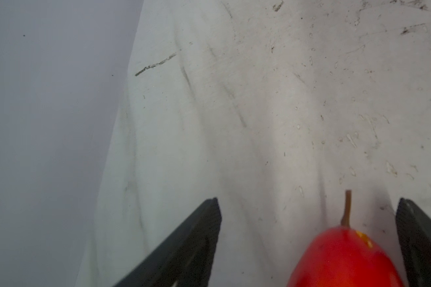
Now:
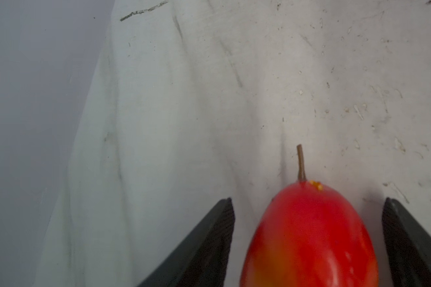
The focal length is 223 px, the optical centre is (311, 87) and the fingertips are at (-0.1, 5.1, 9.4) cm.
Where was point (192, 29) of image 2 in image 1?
[199, 77]
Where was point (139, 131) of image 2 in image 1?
[157, 178]
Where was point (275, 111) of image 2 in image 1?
[276, 147]
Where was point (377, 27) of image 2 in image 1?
[360, 60]
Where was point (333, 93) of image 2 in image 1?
[327, 124]
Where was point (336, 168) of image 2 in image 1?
[336, 197]
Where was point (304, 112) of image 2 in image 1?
[303, 145]
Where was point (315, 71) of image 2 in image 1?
[309, 105]
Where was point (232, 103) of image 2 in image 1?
[238, 143]
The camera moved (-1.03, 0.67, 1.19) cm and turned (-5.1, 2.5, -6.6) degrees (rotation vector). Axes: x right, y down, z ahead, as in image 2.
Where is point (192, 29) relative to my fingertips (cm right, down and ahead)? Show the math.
In image 1: (199, 77)
Lens distortion: small, but non-square pixels can throw off triangulation
Estimated depth ~ 18.7 cm
Right of the camera ~ -9.9 cm
Down from the camera ~ -4.6 cm
Offset = (right, down, depth) - fingertips = (-9.9, -4.6, 18.7) - (-0.1, 5.1, 9.4) = (-9.8, -9.7, 9.3) cm
Is that point where the fingertips would close? no
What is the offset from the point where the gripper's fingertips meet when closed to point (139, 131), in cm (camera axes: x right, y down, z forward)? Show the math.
In image 1: (157, 178)
Lens distortion: small
Corrected for the turn = (157, 178) rotated by (5.1, -2.5, 6.6) degrees = (138, 140)
Parallax in y = 140 - 131 = 9 px, too small to triangulate
Estimated depth ~ 17.5 cm
Right of the camera ~ -13.5 cm
Down from the camera ~ 3.3 cm
Offset = (right, down, depth) - fingertips = (-13.5, 3.3, 17.5) - (-0.1, 5.1, 9.4) = (-13.4, -1.8, 8.1) cm
Is that point where the fingertips would close? no
